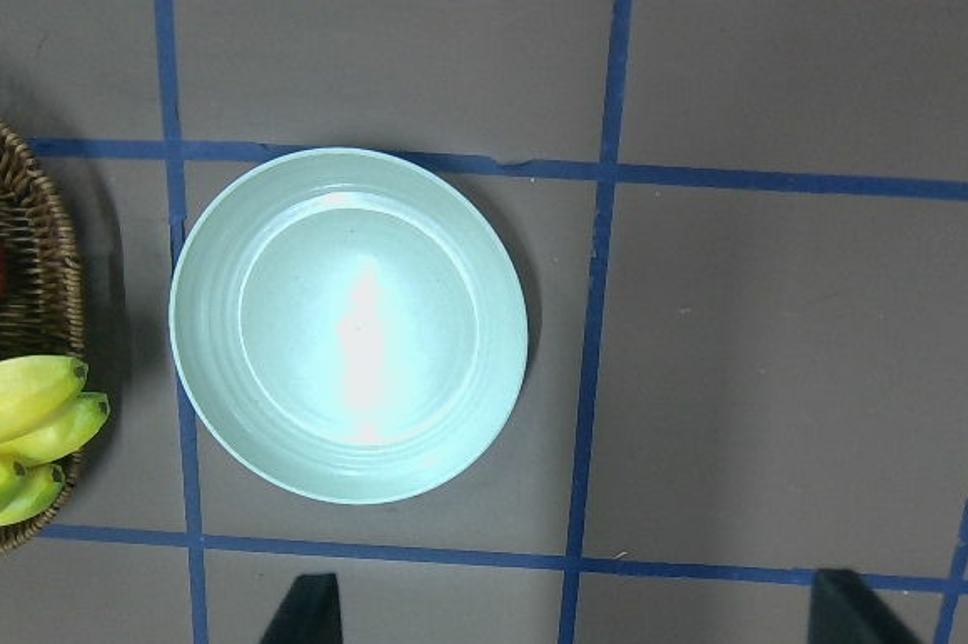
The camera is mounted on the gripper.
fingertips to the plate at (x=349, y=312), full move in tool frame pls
Left 11.5 centimeters, up 2.7 centimeters and forward 29.8 centimeters
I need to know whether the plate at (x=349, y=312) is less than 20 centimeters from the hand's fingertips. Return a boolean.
False
